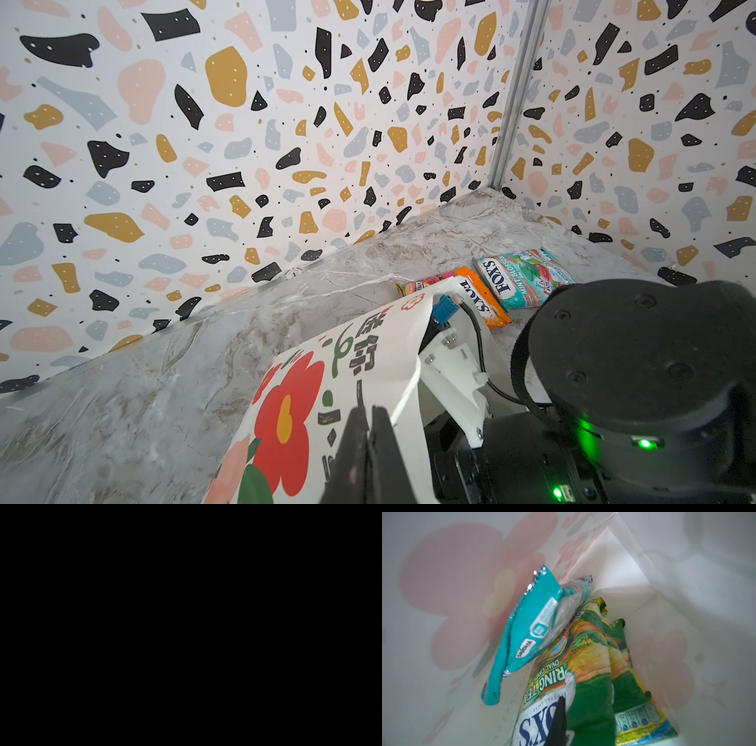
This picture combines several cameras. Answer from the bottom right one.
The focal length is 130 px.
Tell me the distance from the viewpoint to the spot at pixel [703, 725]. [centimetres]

Its depth is about 13.1 centimetres.

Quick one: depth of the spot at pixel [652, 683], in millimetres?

166 millimetres, roughly.

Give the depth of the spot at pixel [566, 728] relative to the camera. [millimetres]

Depth: 66 millimetres.

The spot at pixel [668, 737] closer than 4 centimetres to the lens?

No.

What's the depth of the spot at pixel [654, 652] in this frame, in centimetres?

I'd estimate 17.1 centimetres.

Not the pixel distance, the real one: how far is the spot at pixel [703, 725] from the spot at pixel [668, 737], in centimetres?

Around 8.5 centimetres, point to point.

